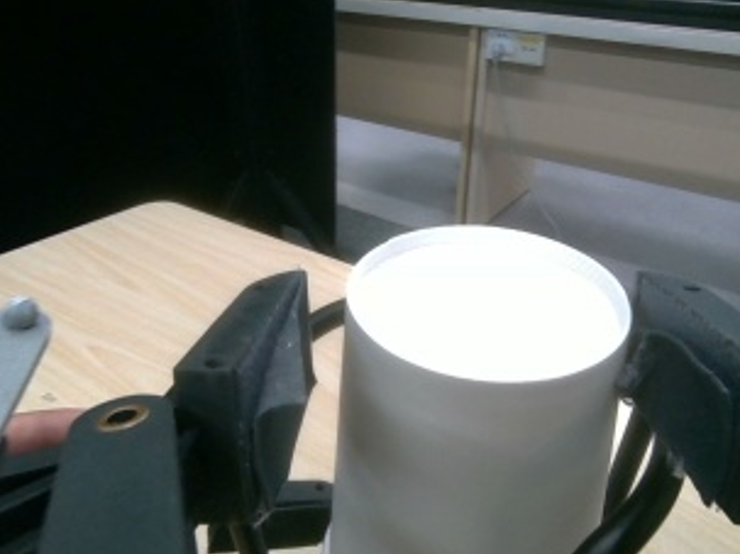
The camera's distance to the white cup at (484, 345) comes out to 8 cm.
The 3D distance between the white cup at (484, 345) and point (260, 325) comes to 3 cm.
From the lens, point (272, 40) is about 132 cm away.
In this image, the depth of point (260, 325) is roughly 8 cm.
